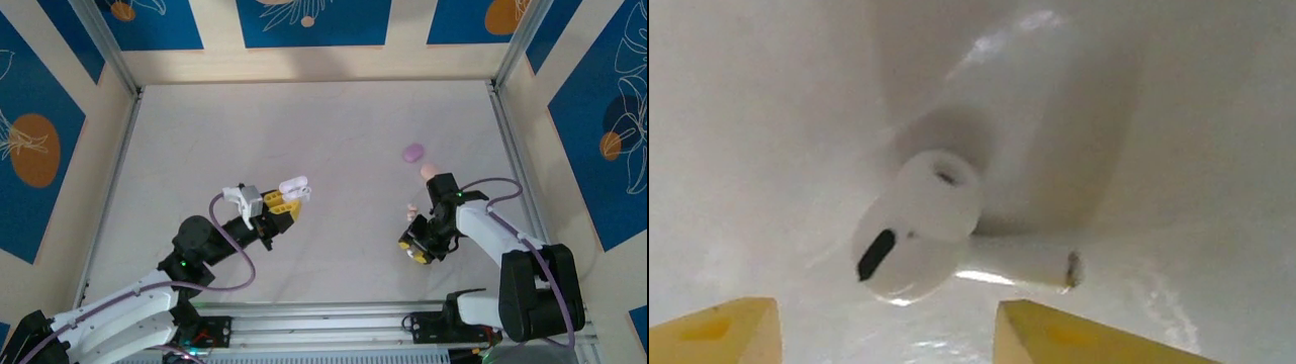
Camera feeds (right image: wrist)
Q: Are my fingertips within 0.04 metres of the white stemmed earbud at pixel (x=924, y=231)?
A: yes
